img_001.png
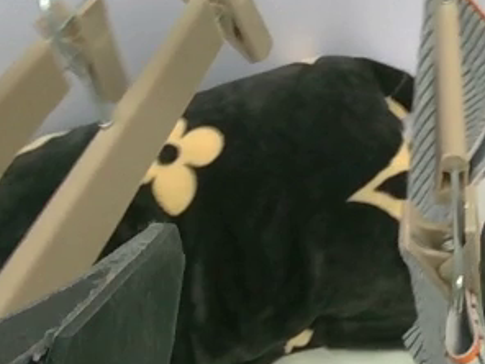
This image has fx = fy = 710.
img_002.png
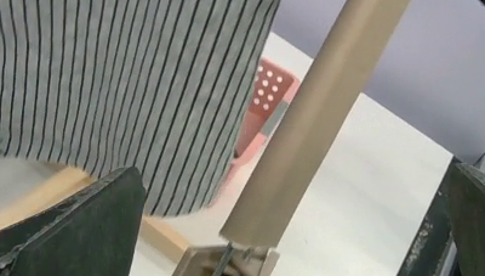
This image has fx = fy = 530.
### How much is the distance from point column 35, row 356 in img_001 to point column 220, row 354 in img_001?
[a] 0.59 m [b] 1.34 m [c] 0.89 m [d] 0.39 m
a

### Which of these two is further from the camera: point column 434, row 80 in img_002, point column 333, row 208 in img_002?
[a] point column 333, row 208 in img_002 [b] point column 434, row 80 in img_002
b

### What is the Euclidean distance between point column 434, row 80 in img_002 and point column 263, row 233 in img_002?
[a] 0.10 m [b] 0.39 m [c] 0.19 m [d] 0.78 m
d

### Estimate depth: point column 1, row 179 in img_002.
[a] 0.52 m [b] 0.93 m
a

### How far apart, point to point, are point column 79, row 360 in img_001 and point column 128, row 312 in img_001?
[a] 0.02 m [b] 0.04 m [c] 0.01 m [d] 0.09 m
a

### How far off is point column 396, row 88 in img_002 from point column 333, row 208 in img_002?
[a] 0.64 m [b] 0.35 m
b

